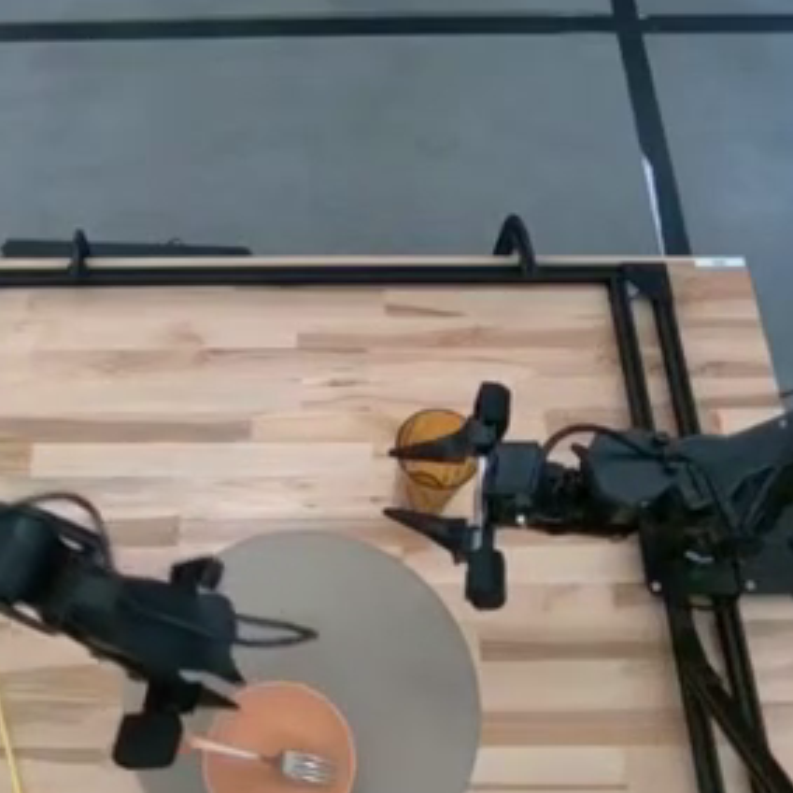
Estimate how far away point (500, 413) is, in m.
0.770
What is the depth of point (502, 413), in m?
0.773
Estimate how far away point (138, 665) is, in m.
0.722
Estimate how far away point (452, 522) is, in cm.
74.8
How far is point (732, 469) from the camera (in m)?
0.733
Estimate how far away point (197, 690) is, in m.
0.738
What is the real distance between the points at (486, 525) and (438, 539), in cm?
4.4
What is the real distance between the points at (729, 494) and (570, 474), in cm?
12.6
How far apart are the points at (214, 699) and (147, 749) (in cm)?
9.2
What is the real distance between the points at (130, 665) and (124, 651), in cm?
11.0
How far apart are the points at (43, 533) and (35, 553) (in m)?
0.015
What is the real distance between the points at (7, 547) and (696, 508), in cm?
54.8
